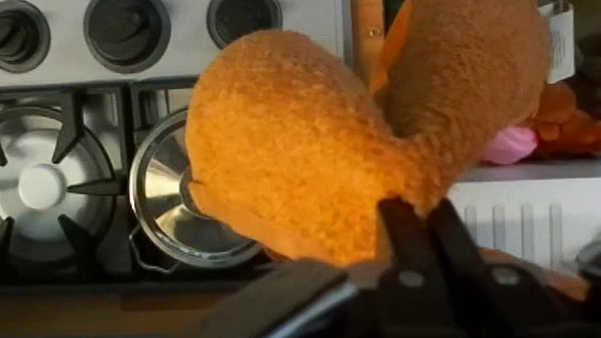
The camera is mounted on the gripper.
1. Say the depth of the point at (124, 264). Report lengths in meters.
0.500 meters
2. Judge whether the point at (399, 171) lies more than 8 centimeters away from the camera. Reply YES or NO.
YES
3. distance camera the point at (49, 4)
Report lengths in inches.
19.4 inches
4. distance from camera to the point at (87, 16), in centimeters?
48.5 centimeters
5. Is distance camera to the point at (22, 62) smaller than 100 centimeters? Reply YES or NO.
YES
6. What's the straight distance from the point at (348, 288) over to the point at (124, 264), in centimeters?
40.6 centimeters
